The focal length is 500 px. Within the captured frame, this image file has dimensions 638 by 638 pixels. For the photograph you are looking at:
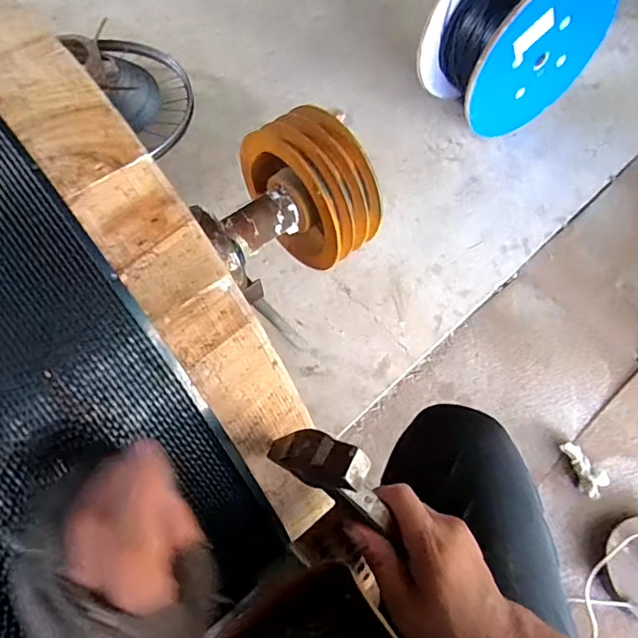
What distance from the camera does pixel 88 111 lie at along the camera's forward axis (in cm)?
30.1

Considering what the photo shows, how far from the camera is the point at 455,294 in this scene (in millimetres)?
1133

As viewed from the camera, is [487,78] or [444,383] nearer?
[444,383]

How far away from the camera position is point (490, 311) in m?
1.13

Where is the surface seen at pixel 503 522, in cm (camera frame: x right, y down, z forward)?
(18.8, 20.8, 52.9)

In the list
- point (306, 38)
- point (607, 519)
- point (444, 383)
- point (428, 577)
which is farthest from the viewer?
point (306, 38)

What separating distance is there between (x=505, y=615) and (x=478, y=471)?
208 mm

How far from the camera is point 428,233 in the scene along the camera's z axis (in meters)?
1.21

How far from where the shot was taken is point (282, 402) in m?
0.35

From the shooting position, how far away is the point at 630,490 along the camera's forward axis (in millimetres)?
923

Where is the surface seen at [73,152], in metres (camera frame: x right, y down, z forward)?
(-0.151, -0.103, 0.292)

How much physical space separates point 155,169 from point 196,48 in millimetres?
1588

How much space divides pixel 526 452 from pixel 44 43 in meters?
0.97

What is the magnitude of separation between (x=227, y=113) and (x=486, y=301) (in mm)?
886

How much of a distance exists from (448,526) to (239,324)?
0.669 ft

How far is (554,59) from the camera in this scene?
1.26 m

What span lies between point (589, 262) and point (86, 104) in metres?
1.19

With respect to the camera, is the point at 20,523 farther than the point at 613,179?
No

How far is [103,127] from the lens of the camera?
301 millimetres

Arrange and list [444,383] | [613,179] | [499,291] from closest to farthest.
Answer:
[444,383] → [499,291] → [613,179]

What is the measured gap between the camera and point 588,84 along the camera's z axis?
1.48 meters

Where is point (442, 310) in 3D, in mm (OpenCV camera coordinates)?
(268, -20, 1112)

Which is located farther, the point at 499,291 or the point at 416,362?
the point at 499,291
